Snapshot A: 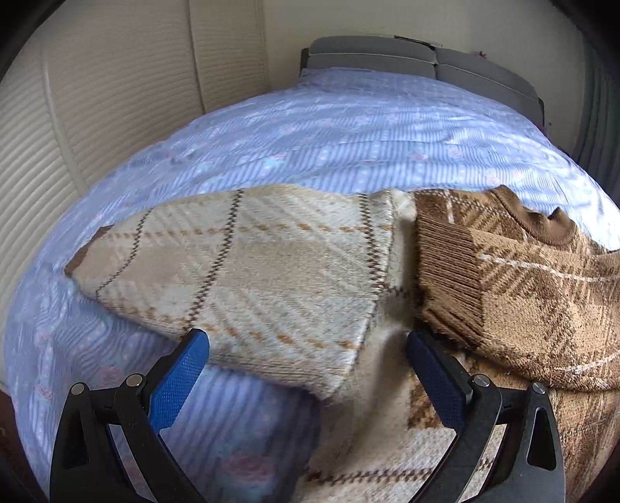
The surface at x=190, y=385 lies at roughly 8 cm from the camera.
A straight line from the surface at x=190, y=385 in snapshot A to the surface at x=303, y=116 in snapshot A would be 46 cm long.
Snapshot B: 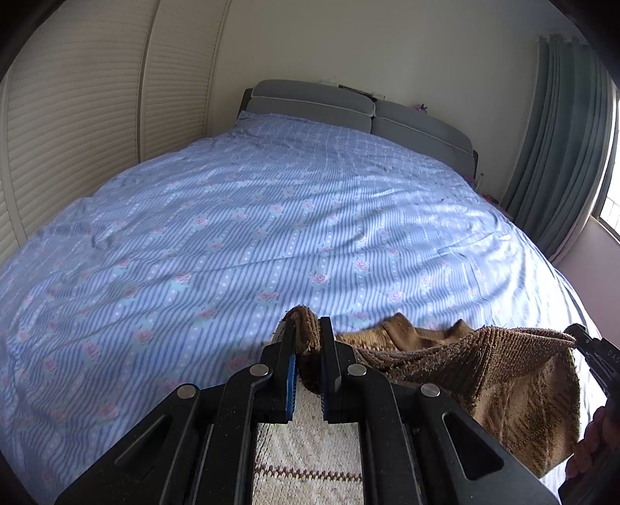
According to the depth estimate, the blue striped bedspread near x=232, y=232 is 34 cm from the camera.
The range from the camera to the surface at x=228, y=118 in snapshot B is 170 cm.
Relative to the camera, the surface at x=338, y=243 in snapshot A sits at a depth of 15 cm.
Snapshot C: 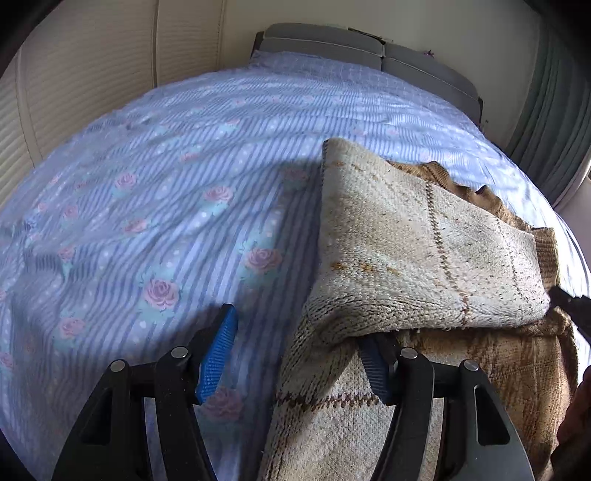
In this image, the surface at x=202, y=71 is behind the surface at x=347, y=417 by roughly 124 cm.
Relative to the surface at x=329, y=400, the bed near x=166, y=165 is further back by 9 cm.
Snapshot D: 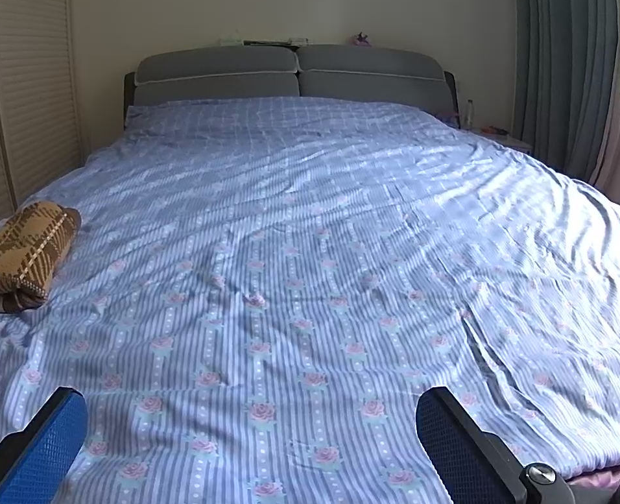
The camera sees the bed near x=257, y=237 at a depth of 62 cm.
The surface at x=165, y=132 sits 152 cm from the camera.
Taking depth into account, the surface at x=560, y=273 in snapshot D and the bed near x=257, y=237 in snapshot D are 52 cm apart.
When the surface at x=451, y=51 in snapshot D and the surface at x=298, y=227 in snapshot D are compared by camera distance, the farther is the surface at x=451, y=51 in snapshot D.
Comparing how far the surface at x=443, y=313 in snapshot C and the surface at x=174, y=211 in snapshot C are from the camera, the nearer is the surface at x=443, y=313 in snapshot C.
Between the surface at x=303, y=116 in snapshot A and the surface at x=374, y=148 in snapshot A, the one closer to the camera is the surface at x=374, y=148 in snapshot A.
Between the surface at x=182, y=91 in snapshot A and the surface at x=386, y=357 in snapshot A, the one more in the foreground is the surface at x=386, y=357 in snapshot A.
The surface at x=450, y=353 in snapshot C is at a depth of 11 cm.
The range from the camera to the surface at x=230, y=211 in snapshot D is 71 cm.
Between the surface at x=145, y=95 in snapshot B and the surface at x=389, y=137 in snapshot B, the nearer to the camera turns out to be the surface at x=145, y=95 in snapshot B.
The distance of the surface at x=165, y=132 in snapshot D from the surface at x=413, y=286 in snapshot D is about 134 cm.
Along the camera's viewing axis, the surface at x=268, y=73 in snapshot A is 160 cm out.
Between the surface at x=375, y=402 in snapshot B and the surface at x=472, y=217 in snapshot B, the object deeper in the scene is the surface at x=472, y=217 in snapshot B.
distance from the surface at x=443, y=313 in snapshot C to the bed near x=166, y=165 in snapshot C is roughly 24 cm
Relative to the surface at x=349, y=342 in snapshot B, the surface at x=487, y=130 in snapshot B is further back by 123 cm.
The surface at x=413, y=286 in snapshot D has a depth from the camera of 53 cm.
